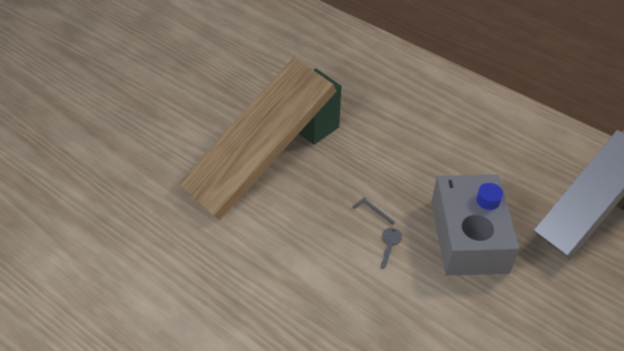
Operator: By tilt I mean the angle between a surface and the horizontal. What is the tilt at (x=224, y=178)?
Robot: roughly 24°
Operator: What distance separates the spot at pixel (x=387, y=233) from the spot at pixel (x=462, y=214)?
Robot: roughly 8.9 cm
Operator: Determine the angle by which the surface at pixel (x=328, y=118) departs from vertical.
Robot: roughly 0°
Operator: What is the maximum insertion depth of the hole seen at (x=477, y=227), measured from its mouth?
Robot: roughly 2.9 cm
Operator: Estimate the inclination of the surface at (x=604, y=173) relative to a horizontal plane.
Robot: roughly 33°
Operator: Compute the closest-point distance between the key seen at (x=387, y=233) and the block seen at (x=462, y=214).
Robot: roughly 4.1 cm
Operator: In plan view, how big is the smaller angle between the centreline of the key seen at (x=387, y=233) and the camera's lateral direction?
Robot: roughly 63°
